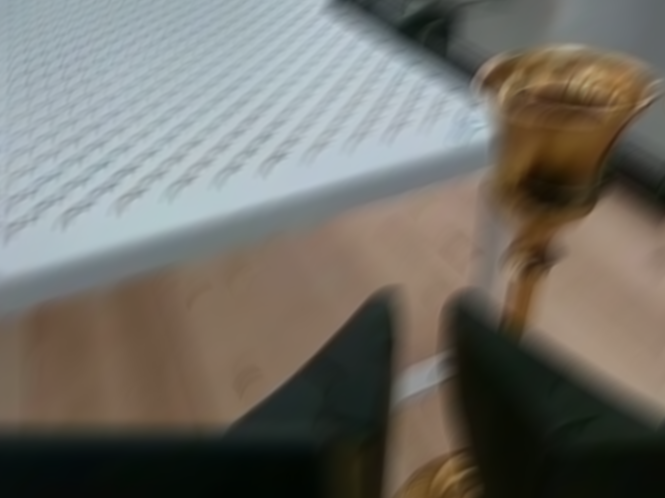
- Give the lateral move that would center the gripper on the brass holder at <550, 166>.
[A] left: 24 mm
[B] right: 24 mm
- [B] right: 24 mm
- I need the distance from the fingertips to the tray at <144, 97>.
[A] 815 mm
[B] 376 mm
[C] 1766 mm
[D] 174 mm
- [D] 174 mm
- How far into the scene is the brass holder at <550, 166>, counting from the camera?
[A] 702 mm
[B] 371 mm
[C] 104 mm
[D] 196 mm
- [C] 104 mm
